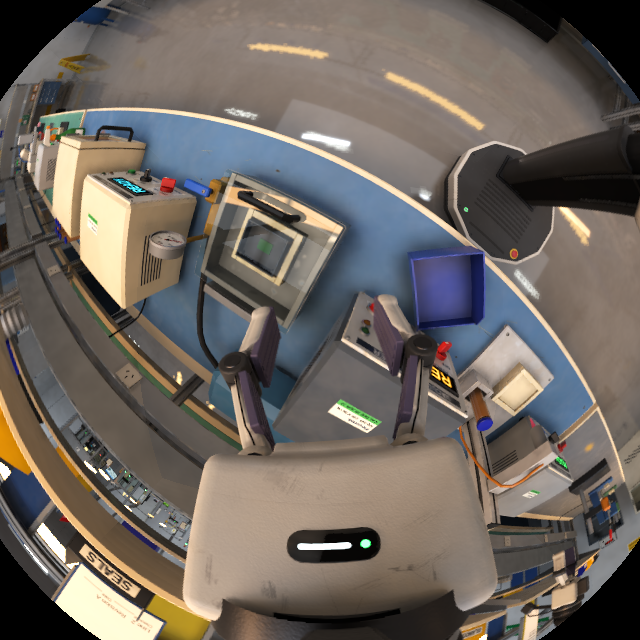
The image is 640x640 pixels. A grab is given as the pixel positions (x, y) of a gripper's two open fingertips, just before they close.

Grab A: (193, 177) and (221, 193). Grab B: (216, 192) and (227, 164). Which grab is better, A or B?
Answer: A

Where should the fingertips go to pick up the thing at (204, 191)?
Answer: [[201, 169], [212, 208]]

